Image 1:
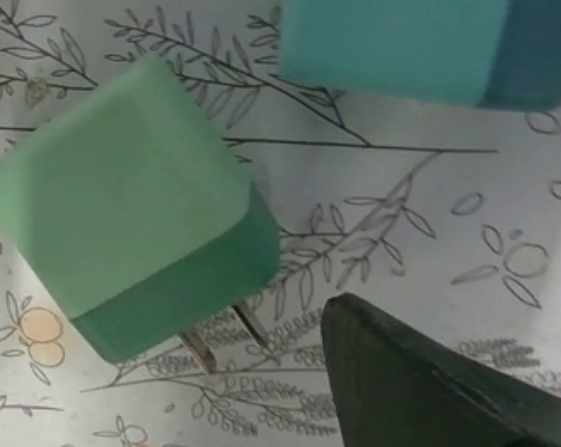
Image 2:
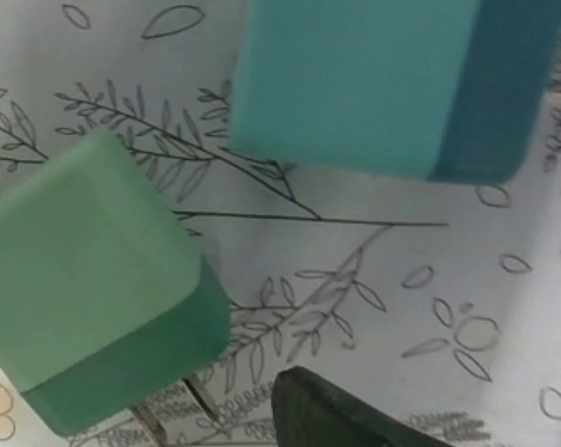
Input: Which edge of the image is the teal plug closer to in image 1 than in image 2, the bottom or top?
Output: top
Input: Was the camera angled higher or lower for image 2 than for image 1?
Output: higher
